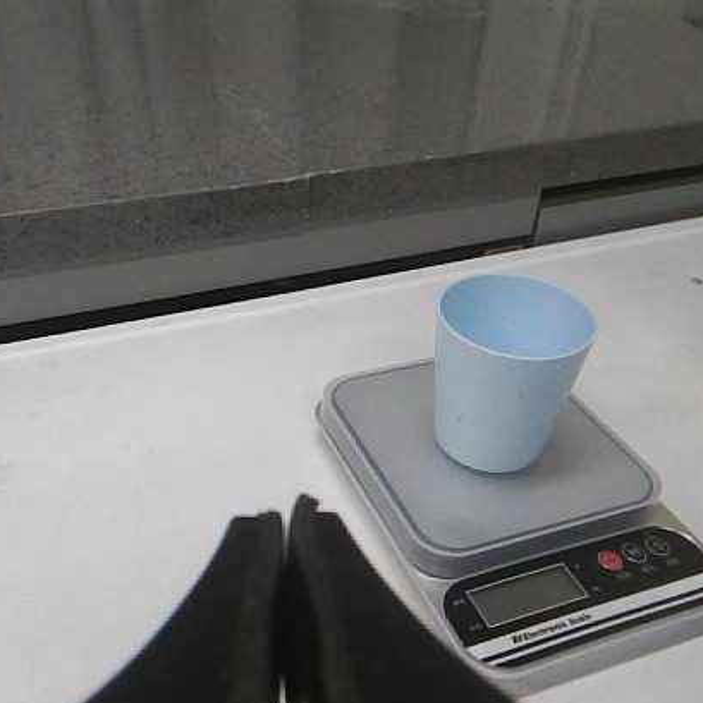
In the real world, how wide is the cup in cm?

About 6.6 centimetres across.

what length is the cup
In cm, please.

Roughly 9.9 centimetres.

Compute the norm of the vector from the cup seen at (516, 336) to the scale seen at (554, 568). In cm, please.

My estimate is 11.8 centimetres.

